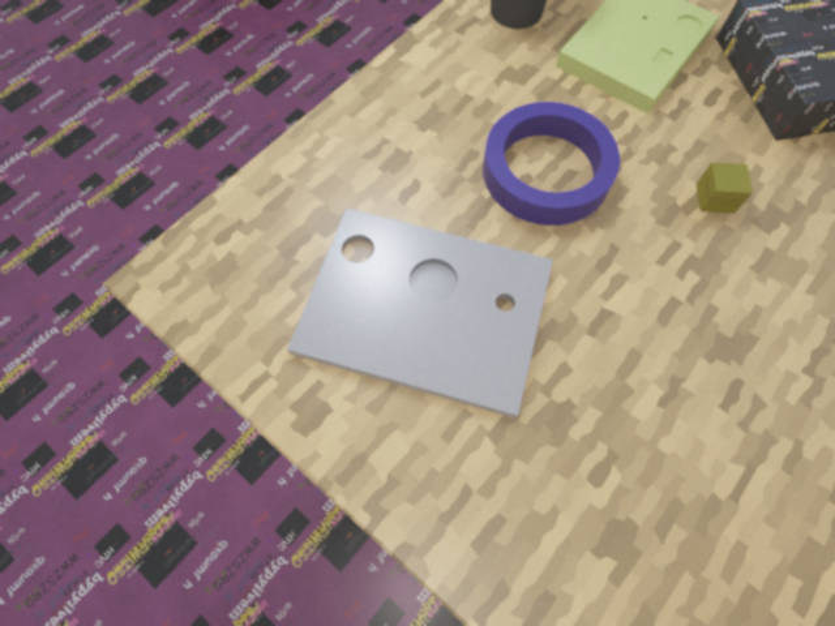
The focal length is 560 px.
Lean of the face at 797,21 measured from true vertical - 90°
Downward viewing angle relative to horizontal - 66°
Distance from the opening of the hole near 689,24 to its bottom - 0.3 cm
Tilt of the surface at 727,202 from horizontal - 90°
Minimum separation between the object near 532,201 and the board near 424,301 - 3.3 cm
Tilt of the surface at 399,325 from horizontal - 0°
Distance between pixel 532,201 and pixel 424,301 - 11.2 cm
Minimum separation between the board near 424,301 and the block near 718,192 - 13.2 cm
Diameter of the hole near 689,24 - 2.4 cm
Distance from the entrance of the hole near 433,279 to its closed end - 0.8 cm
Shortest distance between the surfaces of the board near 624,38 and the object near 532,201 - 5.3 cm
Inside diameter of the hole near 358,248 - 2.5 cm
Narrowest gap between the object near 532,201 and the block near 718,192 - 6.8 cm
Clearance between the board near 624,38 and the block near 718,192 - 7.9 cm
